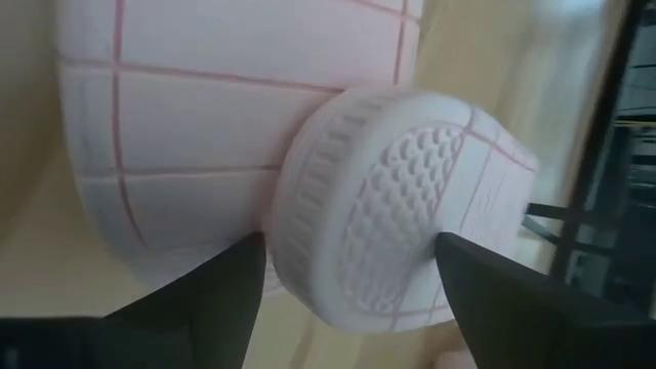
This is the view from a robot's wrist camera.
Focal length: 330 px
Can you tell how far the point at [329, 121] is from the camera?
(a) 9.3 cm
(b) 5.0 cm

(a)

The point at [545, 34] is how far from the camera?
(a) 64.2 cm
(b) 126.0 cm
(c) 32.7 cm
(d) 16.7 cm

(c)

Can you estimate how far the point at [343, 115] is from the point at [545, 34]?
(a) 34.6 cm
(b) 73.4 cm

(a)

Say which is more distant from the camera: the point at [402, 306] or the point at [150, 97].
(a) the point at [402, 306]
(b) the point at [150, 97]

(a)

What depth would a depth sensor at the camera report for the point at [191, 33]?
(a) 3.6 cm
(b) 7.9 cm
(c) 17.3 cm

(b)

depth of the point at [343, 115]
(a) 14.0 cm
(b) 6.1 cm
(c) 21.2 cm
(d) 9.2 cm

(d)

